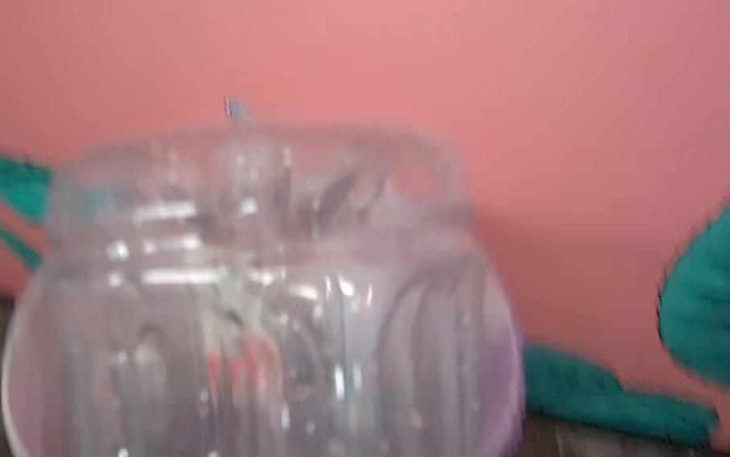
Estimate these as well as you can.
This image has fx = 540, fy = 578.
Pixel (533, 413) lies at roughly 62.7 cm from the camera.
Pixel (581, 289) and pixel (357, 73) sit about 29.8 cm from each other.
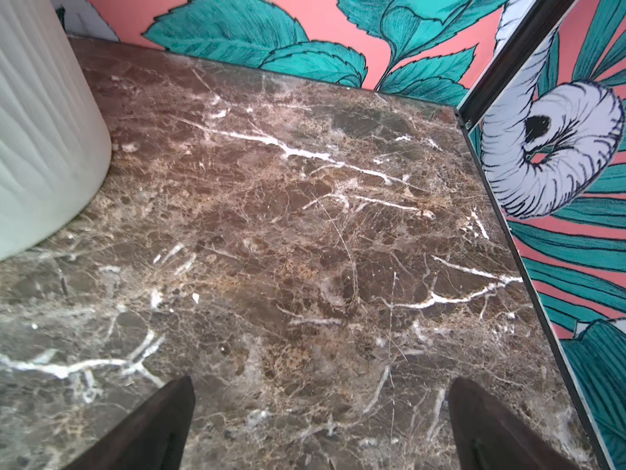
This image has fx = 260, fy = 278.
Pixel (80, 357) lies at roughly 19.3 cm from the camera.
Pixel (80, 357) and pixel (234, 392) sit about 11.4 cm from each other.
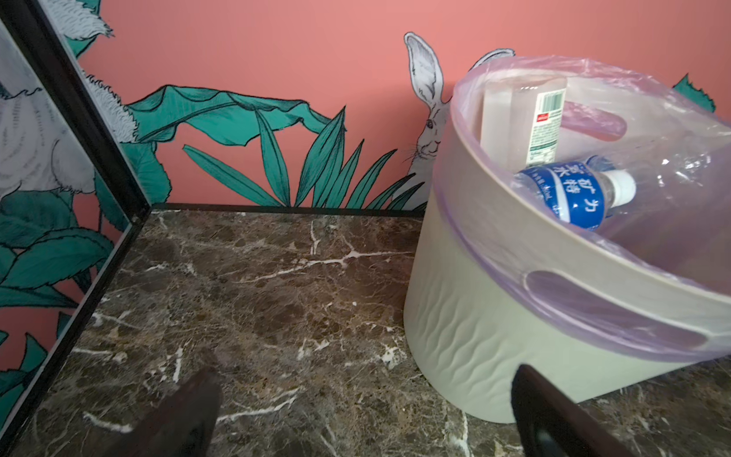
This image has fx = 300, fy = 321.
Pixel (628, 28) lies at roughly 40.6 cm from the camera.
Pixel (116, 30) and pixel (188, 259) sit about 30.2 cm from each other.
